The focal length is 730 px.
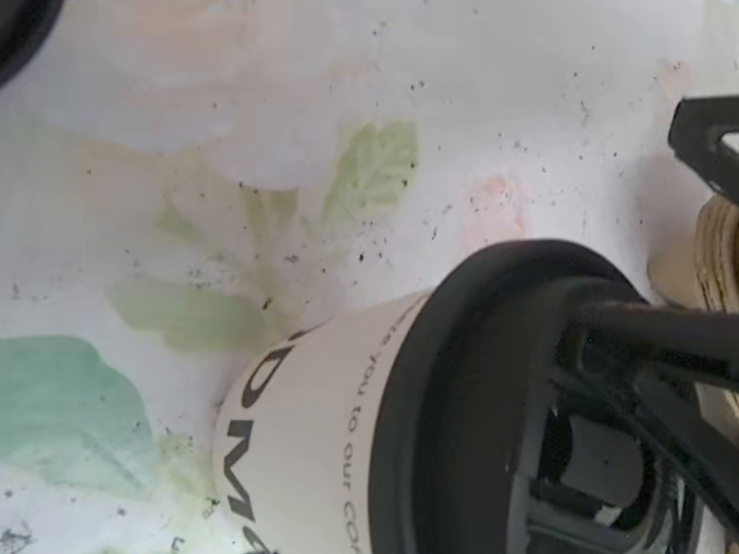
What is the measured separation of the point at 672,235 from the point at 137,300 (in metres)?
0.26

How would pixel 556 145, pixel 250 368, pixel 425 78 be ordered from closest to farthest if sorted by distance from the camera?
pixel 250 368 → pixel 425 78 → pixel 556 145

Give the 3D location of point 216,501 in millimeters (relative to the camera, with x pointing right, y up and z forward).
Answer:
(-38, -56, 226)

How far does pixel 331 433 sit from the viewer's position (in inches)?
6.23

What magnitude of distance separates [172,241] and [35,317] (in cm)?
3.6

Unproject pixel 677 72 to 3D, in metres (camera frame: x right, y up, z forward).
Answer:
(0.169, 0.106, 0.370)

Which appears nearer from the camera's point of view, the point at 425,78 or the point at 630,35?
the point at 425,78

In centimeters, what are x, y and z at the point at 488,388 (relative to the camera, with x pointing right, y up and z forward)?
(2.3, -1.9, 13.9)

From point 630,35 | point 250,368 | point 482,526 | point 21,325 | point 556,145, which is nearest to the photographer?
point 482,526

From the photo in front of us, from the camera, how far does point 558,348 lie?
14.3 centimetres

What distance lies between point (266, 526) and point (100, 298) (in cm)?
7.0

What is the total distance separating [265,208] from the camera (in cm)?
23.9

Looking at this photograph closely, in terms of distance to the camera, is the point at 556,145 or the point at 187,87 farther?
the point at 556,145

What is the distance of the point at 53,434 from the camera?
208 mm

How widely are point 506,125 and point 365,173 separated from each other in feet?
0.24

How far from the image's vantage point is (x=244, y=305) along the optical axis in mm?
234

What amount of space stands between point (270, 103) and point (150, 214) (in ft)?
0.16

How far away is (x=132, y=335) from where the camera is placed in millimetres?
217

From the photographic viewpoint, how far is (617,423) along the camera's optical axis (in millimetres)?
146

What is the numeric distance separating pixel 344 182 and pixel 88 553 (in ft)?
0.39

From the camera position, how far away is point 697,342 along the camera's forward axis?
4.89 inches

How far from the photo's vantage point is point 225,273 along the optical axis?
0.760ft
